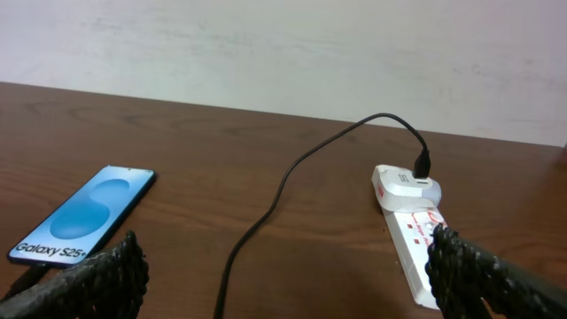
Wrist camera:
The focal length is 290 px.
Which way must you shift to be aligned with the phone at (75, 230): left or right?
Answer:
Left.
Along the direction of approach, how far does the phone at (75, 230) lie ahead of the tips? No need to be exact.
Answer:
6 inches.
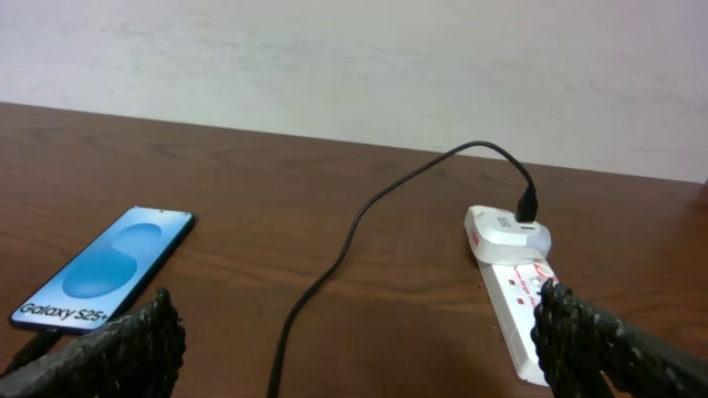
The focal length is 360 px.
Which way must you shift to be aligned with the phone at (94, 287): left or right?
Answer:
Left.
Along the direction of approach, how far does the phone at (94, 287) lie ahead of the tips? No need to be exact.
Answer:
6 inches.
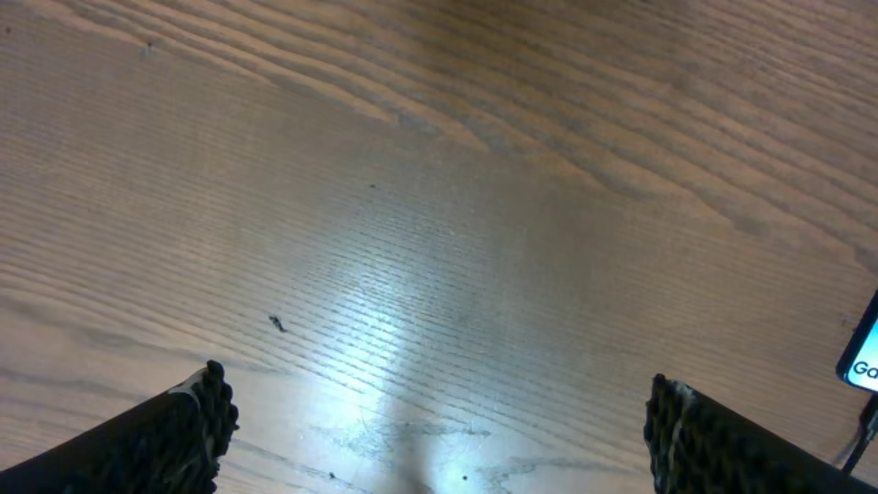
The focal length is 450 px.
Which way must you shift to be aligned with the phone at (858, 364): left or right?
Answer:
Right.
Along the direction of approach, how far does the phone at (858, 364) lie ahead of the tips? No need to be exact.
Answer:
6 inches.
